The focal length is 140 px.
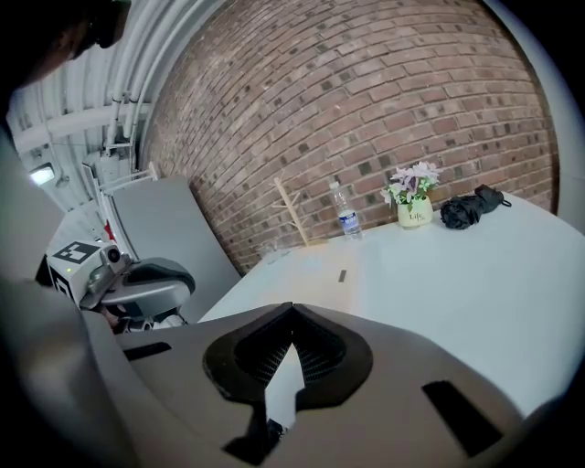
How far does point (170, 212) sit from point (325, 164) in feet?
2.970

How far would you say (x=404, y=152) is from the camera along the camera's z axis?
0.360 metres

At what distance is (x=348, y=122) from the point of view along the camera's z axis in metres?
0.394

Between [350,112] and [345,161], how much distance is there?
0.183m

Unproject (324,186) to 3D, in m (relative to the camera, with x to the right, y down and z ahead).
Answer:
(0.134, -0.200, 0.542)

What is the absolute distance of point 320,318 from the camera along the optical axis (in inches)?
3.21

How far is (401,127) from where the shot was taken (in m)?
0.325

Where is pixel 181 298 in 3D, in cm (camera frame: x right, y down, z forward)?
(-10.9, 6.3, 10.7)

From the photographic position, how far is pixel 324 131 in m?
0.442

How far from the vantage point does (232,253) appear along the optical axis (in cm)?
103.2

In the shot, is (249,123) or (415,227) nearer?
(415,227)

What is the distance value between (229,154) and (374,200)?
74.5 centimetres

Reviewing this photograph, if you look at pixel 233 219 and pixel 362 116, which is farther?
pixel 233 219

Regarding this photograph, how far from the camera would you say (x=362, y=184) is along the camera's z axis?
475 mm

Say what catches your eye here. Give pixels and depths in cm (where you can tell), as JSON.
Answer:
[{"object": "water bottle", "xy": [348, 219]}, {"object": "flower pot", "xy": [416, 205], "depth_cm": 31.2}, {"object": "folder", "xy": [315, 275]}]

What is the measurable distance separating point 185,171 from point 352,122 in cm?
116.2

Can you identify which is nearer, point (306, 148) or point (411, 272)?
point (411, 272)

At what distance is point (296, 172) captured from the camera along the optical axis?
1.837 feet
